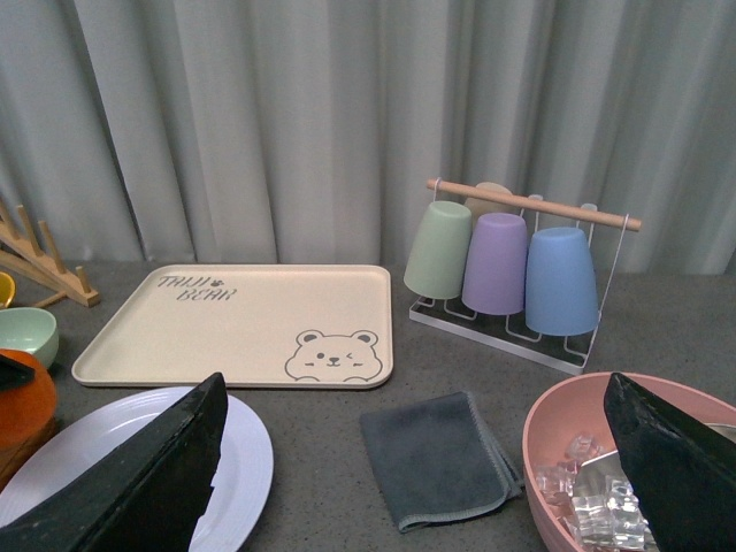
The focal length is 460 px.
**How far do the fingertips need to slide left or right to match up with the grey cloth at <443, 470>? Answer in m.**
0.059 to the right

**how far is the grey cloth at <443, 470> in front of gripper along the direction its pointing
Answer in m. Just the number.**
0.198

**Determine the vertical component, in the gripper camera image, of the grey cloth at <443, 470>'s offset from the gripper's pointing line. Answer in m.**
0.287 down

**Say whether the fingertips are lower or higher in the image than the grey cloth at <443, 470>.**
higher

